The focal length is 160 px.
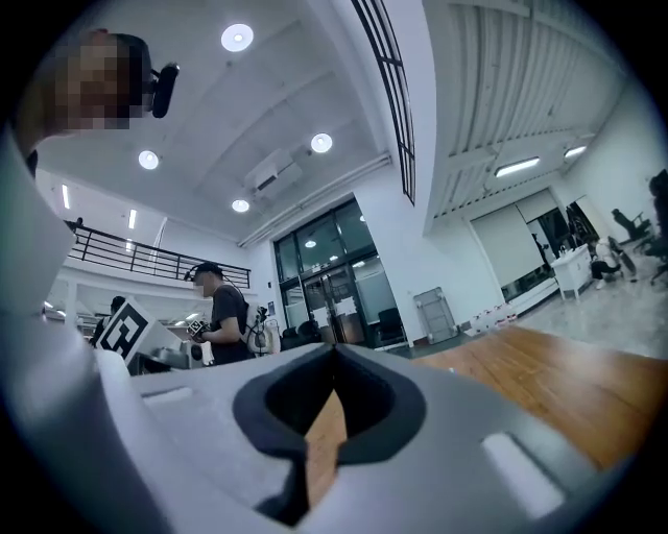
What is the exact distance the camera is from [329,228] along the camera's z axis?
506.1 cm

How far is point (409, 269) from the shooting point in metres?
3.525

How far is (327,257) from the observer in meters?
4.906

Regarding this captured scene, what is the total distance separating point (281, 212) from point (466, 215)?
5.647m

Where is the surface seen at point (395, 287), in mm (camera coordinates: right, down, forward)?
(1427, 523, 3621)

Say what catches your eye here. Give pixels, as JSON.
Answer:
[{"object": "person", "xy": [221, 310]}]

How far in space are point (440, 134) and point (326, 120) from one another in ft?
12.264

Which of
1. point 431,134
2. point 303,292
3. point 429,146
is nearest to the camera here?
point 431,134

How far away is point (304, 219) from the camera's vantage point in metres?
5.164

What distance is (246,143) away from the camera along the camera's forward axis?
3375 millimetres

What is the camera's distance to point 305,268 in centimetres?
518.5

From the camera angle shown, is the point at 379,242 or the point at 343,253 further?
the point at 343,253

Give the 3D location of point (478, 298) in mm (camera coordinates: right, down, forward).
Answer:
(3138, 730, 2704)

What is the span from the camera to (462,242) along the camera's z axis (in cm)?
306.9

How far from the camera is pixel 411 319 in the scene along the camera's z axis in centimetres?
328.7

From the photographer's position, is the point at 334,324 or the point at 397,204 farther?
the point at 334,324

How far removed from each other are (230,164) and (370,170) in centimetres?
425.3

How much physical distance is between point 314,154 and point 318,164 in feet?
1.184
